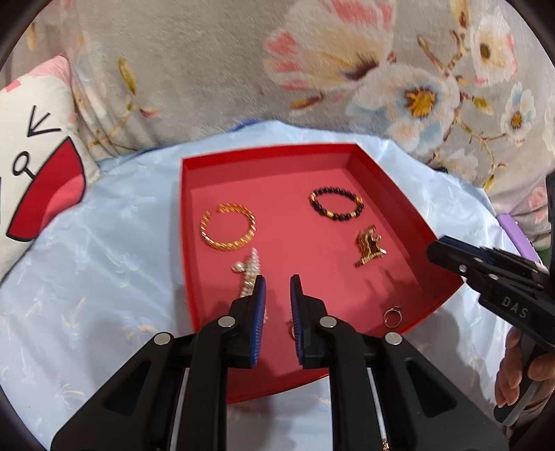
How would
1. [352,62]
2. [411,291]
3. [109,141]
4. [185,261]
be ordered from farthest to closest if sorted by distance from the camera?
[109,141]
[352,62]
[411,291]
[185,261]

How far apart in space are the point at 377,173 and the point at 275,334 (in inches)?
9.03

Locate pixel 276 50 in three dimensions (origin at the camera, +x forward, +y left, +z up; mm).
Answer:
(217, 2, 236)

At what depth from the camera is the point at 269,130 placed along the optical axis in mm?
309

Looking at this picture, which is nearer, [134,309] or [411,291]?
[134,309]

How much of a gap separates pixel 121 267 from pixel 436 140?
54.5cm

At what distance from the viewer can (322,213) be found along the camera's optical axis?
9.90 inches

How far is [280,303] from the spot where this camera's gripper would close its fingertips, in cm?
5.9

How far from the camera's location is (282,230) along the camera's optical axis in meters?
0.231

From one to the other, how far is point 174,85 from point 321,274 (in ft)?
1.081

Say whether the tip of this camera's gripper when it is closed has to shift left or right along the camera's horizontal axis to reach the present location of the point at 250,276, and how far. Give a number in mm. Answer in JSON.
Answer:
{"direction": "left", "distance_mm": 24}

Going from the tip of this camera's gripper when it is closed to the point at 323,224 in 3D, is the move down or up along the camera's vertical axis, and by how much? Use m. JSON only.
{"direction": "up", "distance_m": 0.036}

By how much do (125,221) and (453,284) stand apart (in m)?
0.377

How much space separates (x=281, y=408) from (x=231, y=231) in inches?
6.93

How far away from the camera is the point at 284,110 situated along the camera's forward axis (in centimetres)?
30.3

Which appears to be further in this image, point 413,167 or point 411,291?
point 413,167

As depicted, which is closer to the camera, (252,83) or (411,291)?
(411,291)

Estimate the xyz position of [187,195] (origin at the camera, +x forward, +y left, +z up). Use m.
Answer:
(0.227, 0.103, 0.034)

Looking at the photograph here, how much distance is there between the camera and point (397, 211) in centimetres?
23.6

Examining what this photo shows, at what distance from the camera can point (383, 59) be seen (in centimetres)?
21.0

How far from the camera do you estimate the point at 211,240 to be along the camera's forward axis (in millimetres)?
207

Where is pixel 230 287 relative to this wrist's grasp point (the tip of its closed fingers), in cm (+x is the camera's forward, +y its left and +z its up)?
(5.2, 4.2, -2.1)

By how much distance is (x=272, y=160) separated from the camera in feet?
0.880

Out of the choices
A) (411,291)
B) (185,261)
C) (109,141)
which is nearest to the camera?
(185,261)

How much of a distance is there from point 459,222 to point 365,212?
199 millimetres

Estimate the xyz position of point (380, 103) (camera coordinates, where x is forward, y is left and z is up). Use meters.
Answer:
(0.275, -0.167, 0.197)

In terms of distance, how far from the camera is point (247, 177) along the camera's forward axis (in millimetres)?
274
